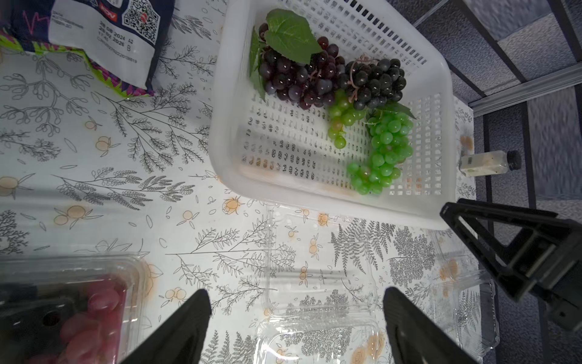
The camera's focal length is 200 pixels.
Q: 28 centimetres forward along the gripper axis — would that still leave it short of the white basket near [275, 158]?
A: No
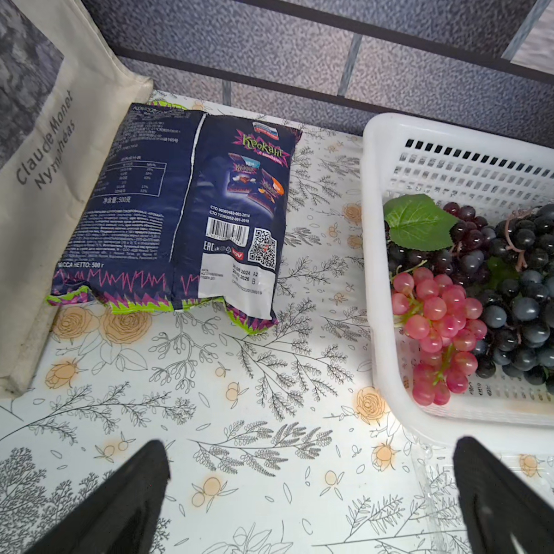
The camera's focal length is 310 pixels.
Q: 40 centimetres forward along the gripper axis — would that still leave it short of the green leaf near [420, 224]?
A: No
